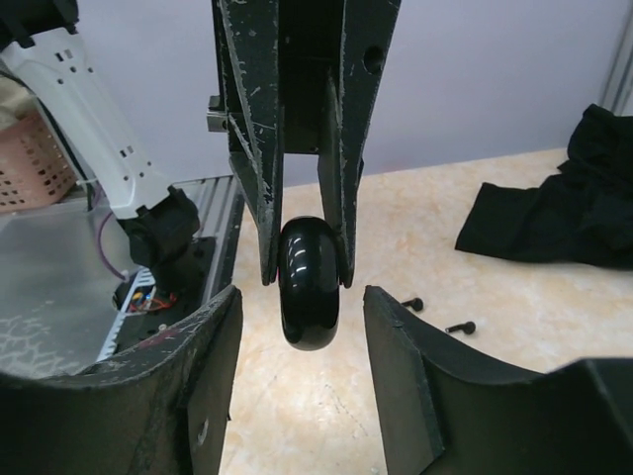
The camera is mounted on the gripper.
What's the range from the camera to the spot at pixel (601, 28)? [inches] 25.6 in
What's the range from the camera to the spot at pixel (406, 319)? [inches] 4.3 in
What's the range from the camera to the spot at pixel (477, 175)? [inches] 27.0 in
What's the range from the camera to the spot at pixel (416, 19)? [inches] 24.9 in
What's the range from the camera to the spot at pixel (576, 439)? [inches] 1.5 in
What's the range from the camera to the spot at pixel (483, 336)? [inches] 17.1 in
